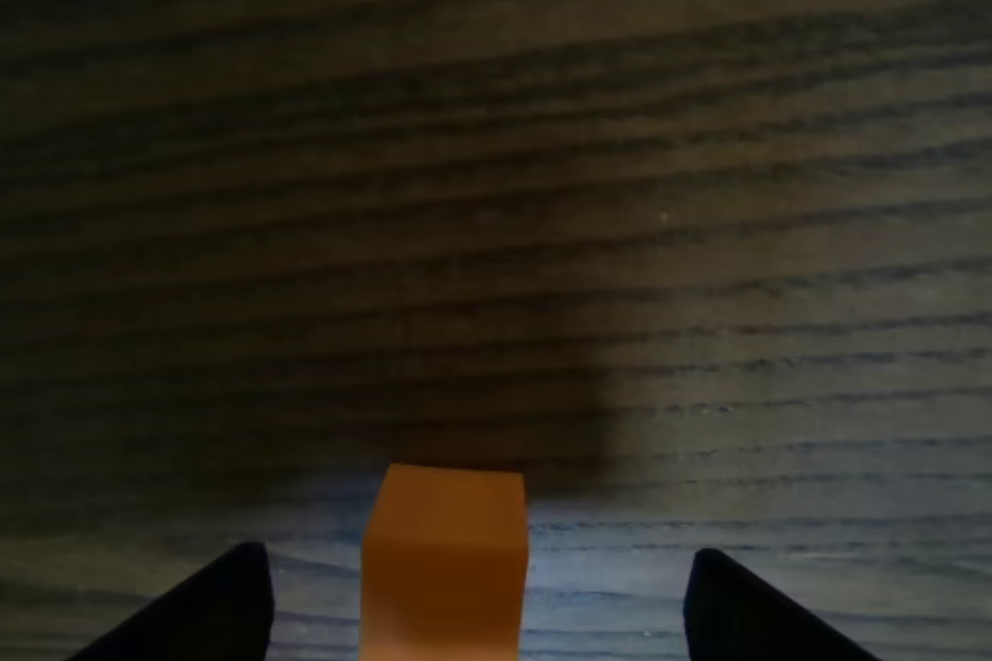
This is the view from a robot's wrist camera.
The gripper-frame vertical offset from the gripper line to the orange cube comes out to 0.6 cm up.
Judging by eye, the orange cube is 9.9 cm from the camera.
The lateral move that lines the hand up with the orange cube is 0.4 cm left.
